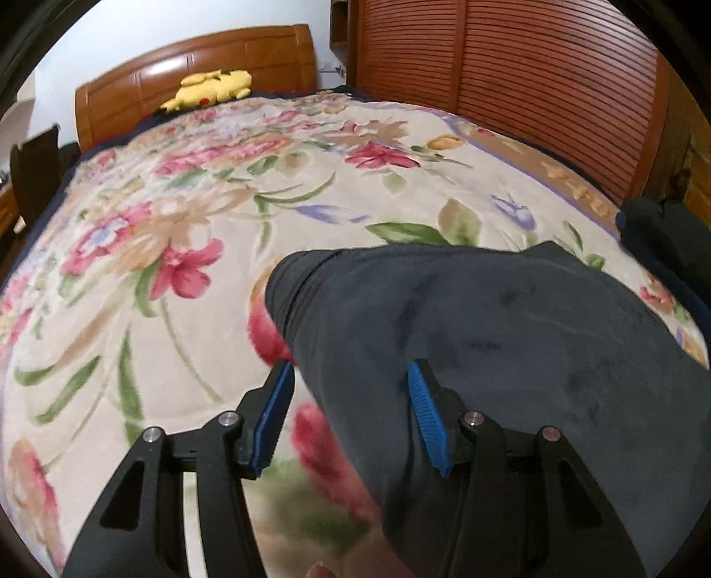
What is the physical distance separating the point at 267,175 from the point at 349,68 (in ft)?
4.02

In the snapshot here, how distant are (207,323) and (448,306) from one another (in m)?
0.19

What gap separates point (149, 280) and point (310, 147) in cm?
41.6

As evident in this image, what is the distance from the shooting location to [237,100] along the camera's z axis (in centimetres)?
97.3

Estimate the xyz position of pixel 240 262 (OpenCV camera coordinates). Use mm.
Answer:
(-115, -34, 261)

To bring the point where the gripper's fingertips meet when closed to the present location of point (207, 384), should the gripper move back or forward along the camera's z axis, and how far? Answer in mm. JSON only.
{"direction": "forward", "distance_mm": 42}

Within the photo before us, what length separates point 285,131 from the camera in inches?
25.47

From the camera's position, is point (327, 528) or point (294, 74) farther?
point (294, 74)

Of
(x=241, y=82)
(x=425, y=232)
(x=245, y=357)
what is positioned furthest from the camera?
(x=241, y=82)

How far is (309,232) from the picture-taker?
0.30 m

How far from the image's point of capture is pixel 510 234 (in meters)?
0.30

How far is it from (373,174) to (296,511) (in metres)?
0.43

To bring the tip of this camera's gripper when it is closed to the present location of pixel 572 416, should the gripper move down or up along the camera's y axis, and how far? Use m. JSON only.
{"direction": "down", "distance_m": 0.020}

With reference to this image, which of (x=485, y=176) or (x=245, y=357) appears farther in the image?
(x=485, y=176)

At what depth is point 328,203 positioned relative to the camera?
13.62 inches

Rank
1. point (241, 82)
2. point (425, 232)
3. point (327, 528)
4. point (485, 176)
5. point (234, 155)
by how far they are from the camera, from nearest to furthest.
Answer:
point (327, 528), point (425, 232), point (485, 176), point (234, 155), point (241, 82)

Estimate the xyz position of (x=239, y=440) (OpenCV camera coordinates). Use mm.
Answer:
(-32, 41, 65)

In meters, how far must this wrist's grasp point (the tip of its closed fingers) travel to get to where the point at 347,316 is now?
0.03

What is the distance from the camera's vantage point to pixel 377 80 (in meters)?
1.01

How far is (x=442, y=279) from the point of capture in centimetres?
12.9

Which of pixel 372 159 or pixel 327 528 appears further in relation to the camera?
pixel 372 159

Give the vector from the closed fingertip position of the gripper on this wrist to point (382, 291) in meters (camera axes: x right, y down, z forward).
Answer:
(0.015, -0.037, 0.005)

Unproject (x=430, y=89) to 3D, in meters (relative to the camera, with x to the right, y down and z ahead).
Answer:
(0.297, -0.795, 0.801)

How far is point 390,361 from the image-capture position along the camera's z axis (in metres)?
0.12

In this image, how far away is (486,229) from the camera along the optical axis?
303mm

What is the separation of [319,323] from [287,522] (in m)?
0.12

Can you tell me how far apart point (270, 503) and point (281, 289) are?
0.13 metres
